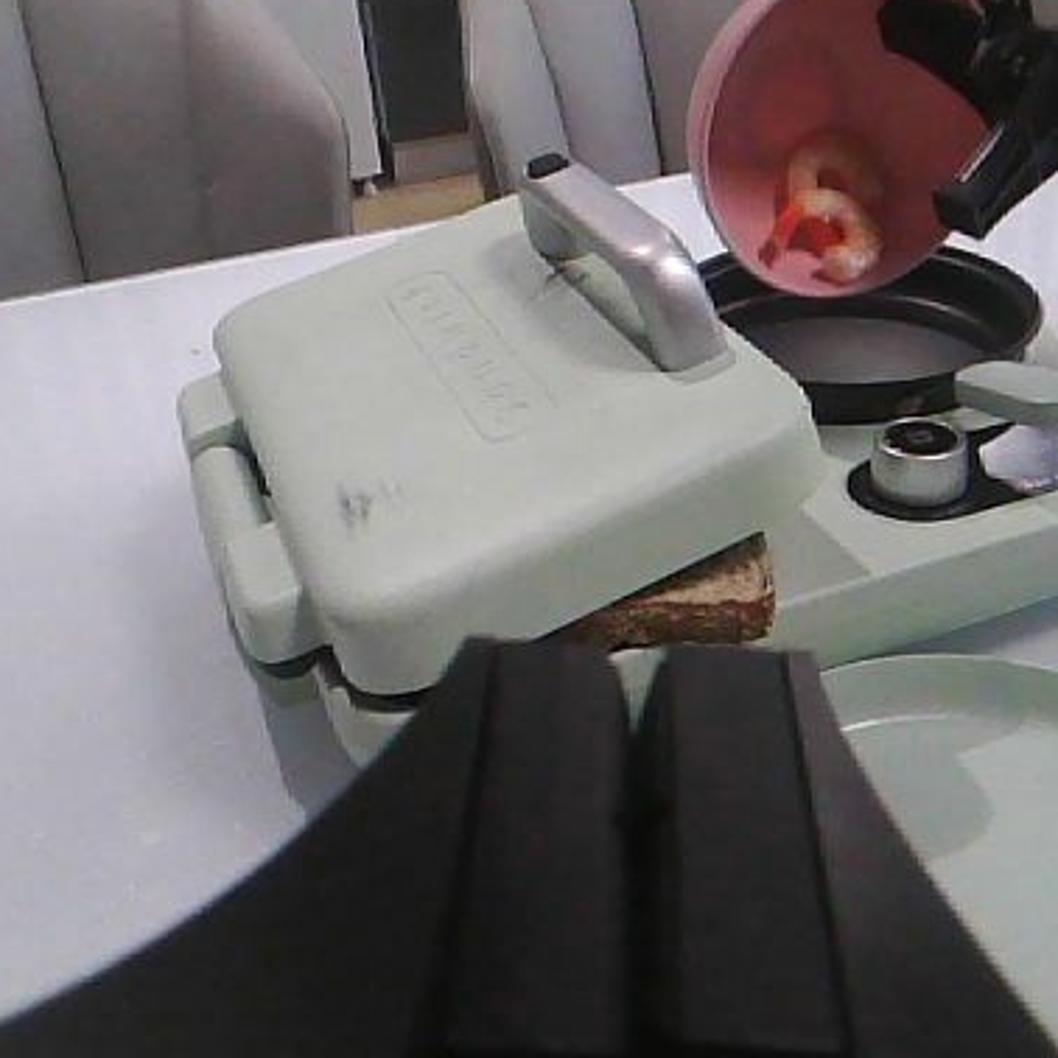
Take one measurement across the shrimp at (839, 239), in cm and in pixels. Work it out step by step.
Actual size ≈ 4.4 cm
Edges: (786, 204), (875, 262)
Size in the image = √((875 - 786)² + (262 - 204)²) = 106 px
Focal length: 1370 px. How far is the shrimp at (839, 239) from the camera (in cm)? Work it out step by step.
Depth = focal length × actual size / size in the image = 1370 × 4.4 / 106 = 56.9 cm
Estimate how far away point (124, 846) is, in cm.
44.2
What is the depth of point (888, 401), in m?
0.532
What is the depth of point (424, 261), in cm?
56.5
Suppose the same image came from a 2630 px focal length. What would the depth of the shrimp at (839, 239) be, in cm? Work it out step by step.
Depth = focal length × actual size / size in the image = 2630 × 4.4 / 106 = 109.2 cm
